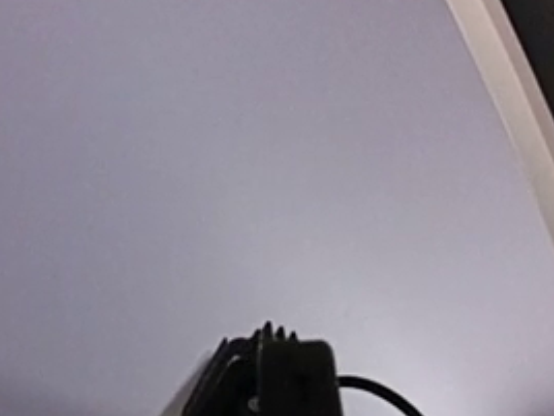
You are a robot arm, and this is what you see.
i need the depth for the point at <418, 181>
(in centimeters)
87 centimeters
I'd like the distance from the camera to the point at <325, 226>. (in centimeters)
83 centimeters
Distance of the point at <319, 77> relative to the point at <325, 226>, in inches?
7 inches
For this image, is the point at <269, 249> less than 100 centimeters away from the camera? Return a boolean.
true
